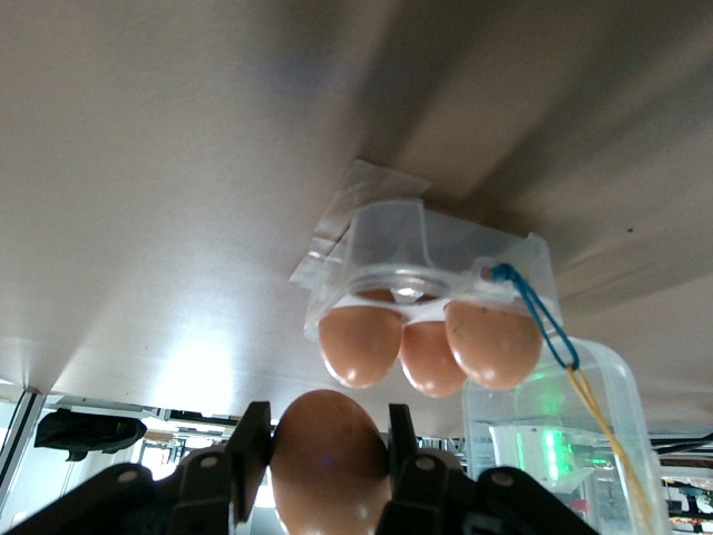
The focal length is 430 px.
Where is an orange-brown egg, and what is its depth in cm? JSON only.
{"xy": [431, 370], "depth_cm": 21.4}
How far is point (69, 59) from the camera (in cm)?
12.5
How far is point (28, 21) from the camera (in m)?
0.115
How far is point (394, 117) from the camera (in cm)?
13.5
